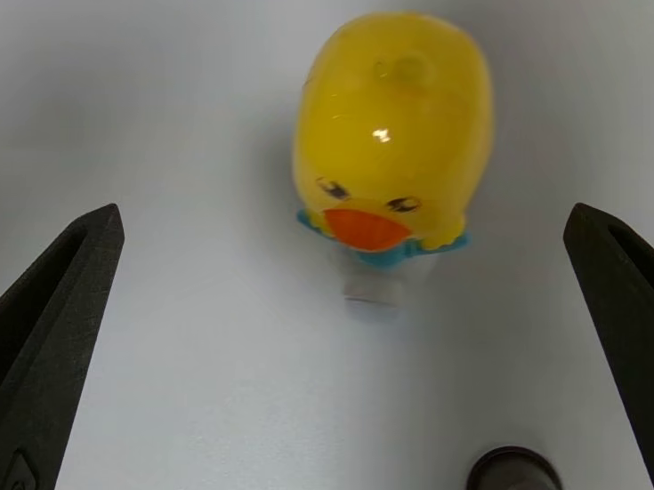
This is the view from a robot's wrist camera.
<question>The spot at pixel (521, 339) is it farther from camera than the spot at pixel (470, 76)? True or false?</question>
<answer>true</answer>
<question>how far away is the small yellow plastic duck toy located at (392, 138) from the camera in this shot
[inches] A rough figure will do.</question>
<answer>5in</answer>
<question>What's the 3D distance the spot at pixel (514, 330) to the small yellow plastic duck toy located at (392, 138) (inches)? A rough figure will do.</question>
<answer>5in</answer>
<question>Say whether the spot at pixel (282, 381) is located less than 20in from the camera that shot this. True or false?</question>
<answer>true</answer>
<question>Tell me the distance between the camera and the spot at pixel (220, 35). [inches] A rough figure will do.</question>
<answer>10in</answer>
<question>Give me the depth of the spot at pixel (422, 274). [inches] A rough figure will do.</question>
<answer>9in</answer>
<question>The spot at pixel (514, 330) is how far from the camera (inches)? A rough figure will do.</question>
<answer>9in</answer>
